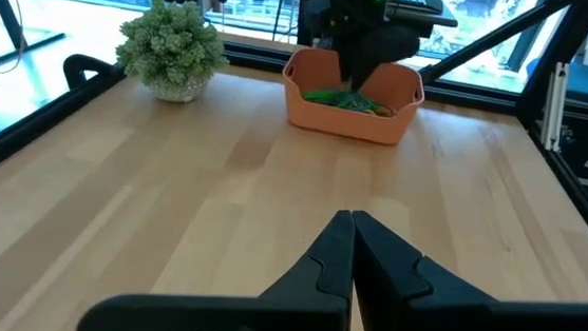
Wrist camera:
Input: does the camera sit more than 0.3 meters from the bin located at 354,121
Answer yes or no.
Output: Yes
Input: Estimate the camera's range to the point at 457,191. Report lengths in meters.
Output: About 0.441 meters
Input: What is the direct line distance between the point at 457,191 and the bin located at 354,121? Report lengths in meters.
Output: About 0.168 meters
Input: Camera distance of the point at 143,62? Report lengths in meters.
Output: About 0.452 meters
